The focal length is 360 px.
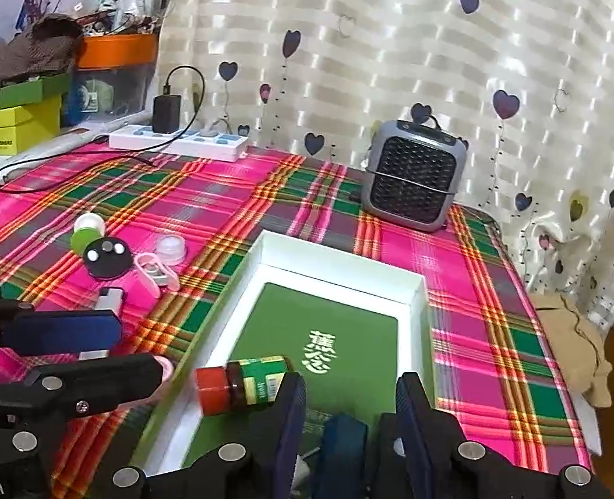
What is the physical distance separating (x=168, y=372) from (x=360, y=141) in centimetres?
67.0

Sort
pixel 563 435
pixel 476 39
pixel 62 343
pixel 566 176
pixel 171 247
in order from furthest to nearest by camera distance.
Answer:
pixel 566 176, pixel 476 39, pixel 171 247, pixel 563 435, pixel 62 343

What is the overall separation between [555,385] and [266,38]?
2.675ft

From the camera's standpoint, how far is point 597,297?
0.707m

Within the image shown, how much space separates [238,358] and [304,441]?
7.3cm

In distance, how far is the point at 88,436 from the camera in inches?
6.35

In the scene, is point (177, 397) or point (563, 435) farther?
point (563, 435)

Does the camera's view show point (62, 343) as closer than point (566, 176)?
Yes

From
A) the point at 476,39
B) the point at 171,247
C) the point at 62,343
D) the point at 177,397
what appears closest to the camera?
the point at 62,343

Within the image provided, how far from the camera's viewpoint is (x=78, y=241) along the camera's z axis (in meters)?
0.284

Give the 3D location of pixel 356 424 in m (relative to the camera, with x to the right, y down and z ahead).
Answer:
(0.027, 0.099, 0.186)

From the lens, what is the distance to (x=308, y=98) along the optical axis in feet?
2.282

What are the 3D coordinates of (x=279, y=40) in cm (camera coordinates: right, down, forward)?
(-7.0, -45.6, 68.5)

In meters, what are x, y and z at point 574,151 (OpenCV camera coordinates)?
(0.579, -0.241, 0.613)

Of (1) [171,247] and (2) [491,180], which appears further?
(2) [491,180]

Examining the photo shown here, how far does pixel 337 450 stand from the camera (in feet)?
0.555

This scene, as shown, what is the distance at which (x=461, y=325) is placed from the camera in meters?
0.304

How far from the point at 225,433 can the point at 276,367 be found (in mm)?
50

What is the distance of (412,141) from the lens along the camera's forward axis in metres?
0.407

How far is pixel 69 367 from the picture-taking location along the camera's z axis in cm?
9.5

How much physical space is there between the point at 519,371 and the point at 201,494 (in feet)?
0.968

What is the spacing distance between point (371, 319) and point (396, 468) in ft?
0.473

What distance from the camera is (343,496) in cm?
14.7
